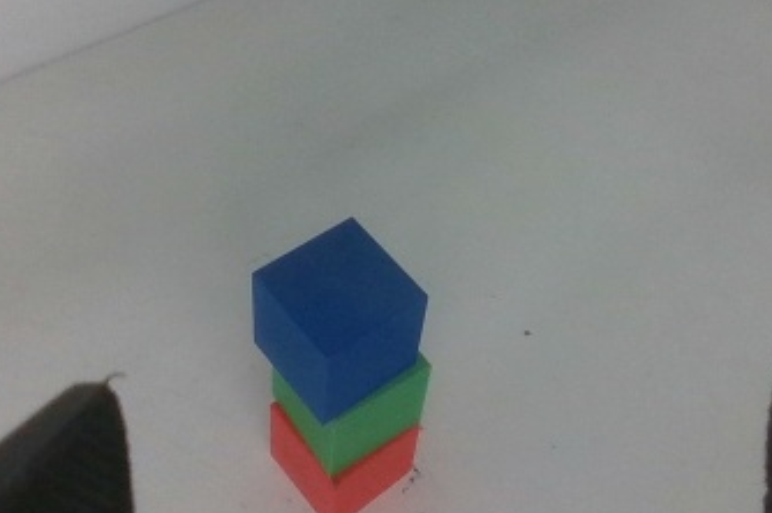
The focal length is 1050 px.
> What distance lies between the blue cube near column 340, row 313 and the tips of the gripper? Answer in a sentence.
Distance from the claw tips to the blue cube near column 340, row 313 is estimated at 285 mm.
